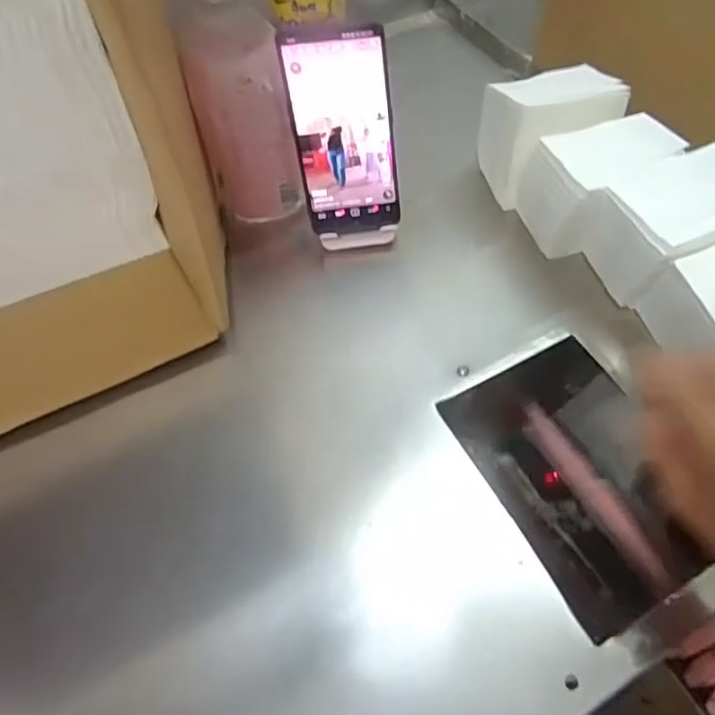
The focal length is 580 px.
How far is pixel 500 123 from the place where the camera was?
0.467m

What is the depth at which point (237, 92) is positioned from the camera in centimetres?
42.3

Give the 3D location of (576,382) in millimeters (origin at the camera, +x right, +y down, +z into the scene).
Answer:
(202, 20, 512)

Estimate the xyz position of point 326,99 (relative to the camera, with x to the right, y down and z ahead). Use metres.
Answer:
(-0.021, -0.194, 0.418)

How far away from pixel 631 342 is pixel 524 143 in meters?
0.184

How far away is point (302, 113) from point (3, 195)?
0.231 m

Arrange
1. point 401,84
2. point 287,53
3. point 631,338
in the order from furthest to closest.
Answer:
point 401,84
point 631,338
point 287,53

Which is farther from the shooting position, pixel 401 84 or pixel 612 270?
pixel 401 84

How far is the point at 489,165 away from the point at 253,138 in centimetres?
21.3

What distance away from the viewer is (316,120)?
0.429 m

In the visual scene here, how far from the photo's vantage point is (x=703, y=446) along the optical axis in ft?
0.823

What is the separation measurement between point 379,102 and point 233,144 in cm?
12.2

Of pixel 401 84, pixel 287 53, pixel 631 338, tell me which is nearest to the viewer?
pixel 287 53

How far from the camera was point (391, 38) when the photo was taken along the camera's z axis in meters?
0.674

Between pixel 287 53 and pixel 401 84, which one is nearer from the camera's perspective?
pixel 287 53

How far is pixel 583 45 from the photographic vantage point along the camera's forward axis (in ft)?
1.651

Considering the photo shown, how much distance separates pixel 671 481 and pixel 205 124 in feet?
1.312

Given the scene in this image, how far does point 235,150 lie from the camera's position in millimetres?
461

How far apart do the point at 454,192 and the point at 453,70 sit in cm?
19.8

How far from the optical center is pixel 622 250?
15.27 inches

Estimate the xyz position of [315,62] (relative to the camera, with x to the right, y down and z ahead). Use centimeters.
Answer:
(-2.8, -21.3, 39.9)

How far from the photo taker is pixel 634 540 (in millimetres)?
404

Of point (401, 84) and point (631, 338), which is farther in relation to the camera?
point (401, 84)
